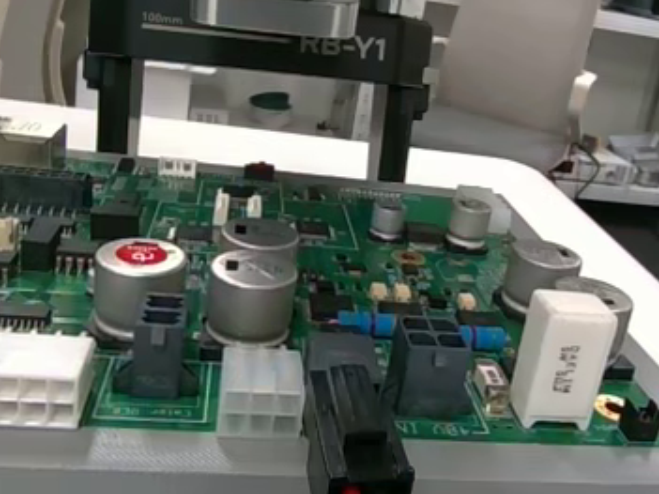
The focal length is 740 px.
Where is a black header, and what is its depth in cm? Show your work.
Pixel: (425, 365)
Opposite edges: (429, 314), (429, 419)
Size in the image = 419 - 314 = 105 px
True size: about 2.0 cm
Distance = focal length * true size / size in the image = 740 * 2.0 / 105 = 14.1 cm
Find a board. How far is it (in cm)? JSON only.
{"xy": [181, 416], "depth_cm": 12.8}
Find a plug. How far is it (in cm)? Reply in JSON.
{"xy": [357, 449], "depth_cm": 10.9}
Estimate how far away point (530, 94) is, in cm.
204.6
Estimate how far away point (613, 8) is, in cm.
288.3
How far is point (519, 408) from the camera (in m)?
0.142
